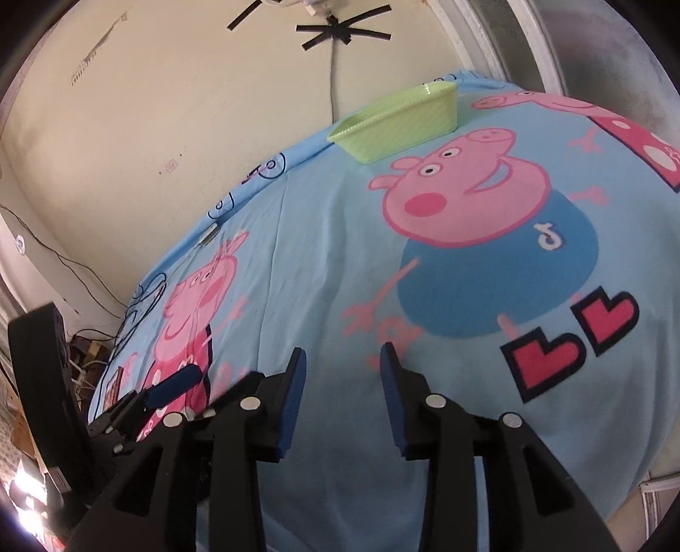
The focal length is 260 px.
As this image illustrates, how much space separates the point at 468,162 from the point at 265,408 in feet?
0.721

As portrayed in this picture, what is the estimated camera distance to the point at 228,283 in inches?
10.85

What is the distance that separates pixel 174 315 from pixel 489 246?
38.9 cm

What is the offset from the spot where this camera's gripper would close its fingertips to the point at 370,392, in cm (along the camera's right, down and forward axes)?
(1.3, 1.2, -1.6)

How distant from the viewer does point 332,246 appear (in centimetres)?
20.1

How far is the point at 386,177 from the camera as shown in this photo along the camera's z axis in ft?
0.768

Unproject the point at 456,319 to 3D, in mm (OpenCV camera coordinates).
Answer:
(54, 15, 113)

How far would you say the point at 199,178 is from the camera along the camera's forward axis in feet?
1.683

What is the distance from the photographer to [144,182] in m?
0.478

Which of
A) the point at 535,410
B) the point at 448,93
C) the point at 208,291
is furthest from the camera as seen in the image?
the point at 208,291

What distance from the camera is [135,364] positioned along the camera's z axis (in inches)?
12.03

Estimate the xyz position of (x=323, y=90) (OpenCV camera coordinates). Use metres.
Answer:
(-0.037, -0.421, 0.437)

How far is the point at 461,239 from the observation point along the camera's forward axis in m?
0.138

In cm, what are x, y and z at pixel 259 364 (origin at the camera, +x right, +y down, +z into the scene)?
(-5.2, 4.9, 15.9)

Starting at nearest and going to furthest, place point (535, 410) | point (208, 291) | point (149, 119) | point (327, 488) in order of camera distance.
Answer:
point (535, 410), point (327, 488), point (208, 291), point (149, 119)

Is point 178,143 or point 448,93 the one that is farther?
point 178,143

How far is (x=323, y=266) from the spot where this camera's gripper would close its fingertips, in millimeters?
82

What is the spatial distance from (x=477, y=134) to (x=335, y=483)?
301 millimetres

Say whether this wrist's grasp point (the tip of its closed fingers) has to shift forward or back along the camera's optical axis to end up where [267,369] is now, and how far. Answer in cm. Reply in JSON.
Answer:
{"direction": "forward", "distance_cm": 2.4}

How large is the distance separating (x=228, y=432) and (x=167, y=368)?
23.7cm

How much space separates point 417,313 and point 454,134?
0.734 ft

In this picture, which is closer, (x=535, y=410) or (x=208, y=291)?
(x=535, y=410)

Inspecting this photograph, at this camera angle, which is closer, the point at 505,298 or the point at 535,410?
the point at 535,410

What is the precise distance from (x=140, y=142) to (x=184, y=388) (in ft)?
2.006

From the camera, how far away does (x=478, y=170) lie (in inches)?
6.58

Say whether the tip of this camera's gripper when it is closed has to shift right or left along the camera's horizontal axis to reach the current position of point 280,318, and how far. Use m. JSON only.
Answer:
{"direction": "left", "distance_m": 0.043}

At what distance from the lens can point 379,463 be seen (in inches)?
3.56
